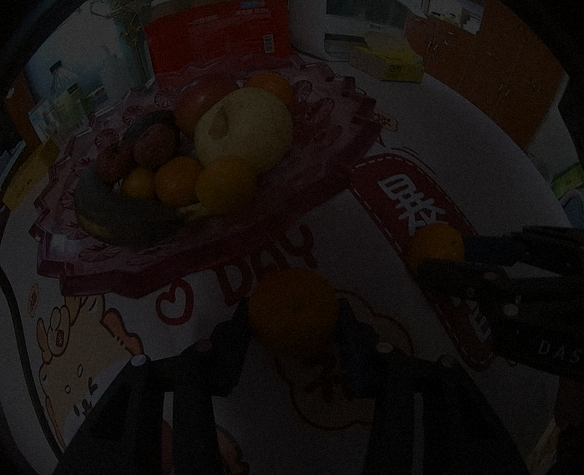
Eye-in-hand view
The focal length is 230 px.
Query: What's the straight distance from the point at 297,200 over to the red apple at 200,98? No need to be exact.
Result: 14 centimeters
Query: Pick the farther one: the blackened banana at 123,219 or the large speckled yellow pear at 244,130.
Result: the large speckled yellow pear
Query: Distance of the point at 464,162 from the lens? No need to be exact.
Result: 20 centimeters
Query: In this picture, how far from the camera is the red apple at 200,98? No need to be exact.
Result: 14 centimeters
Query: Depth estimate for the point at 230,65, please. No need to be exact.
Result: 19 centimeters
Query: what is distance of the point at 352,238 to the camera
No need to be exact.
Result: 15 centimeters
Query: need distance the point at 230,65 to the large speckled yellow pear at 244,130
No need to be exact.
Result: 16 centimeters
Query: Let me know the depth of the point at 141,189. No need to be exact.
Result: 13 centimeters
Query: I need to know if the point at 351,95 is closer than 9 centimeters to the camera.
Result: no
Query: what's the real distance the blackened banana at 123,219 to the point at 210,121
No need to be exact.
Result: 8 centimeters
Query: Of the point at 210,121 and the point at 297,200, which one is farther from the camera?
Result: the point at 210,121
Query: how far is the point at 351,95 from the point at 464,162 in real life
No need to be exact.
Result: 19 centimeters
